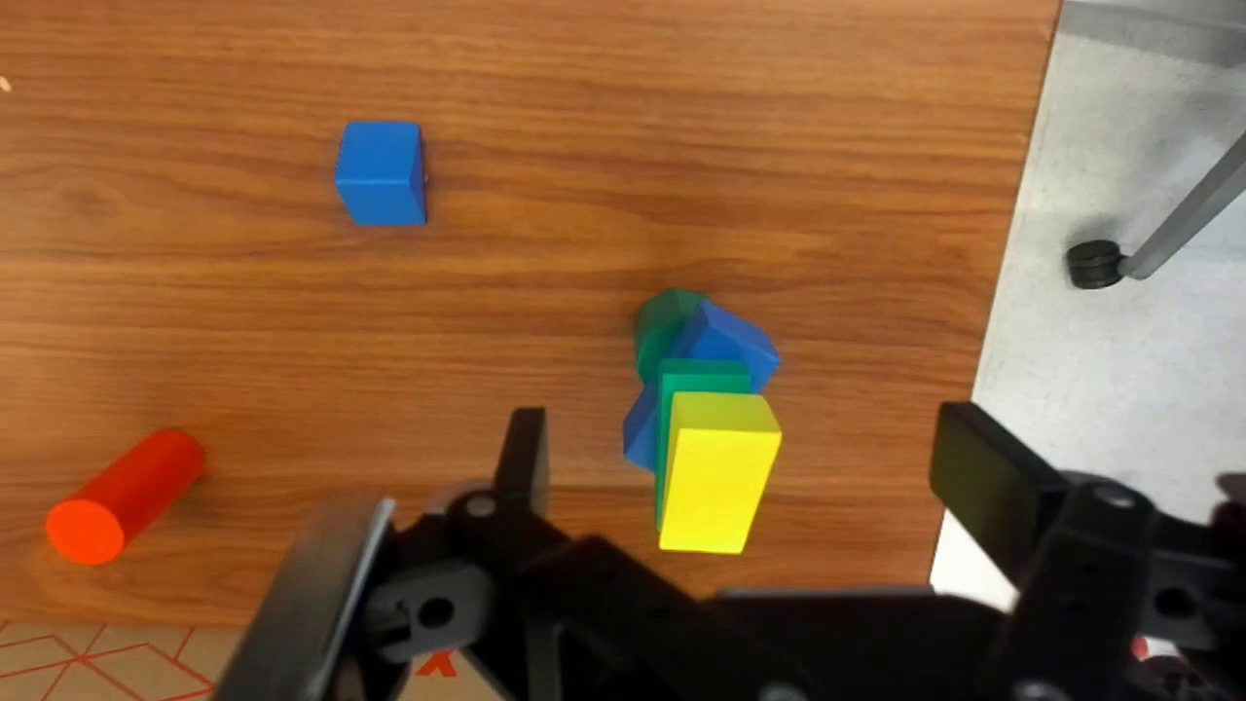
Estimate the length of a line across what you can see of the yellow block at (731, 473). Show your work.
True span ≈ 3.2 cm
Edge pixels: (667, 468), (767, 477)
Span in pixels = sqrt((767 - 667)^2 + (477 - 468)^2) = 100 px
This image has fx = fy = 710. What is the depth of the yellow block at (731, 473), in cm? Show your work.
Distance from the camera = focal length * true span / span in pixels = 710 * 3.2 / 100 = 22.7 cm
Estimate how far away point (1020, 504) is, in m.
0.129
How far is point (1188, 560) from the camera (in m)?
0.111
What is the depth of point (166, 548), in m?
0.371
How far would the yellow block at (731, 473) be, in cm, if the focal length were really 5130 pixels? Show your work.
Distance from the camera = focal length * true span / span in pixels = 5130 * 3.2 / 100 = 164.2 cm
